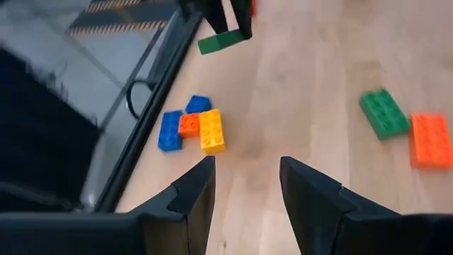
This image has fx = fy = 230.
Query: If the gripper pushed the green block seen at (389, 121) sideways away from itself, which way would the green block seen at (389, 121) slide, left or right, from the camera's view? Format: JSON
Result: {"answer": "right"}
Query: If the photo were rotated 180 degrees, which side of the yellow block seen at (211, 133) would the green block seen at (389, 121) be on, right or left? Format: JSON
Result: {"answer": "left"}
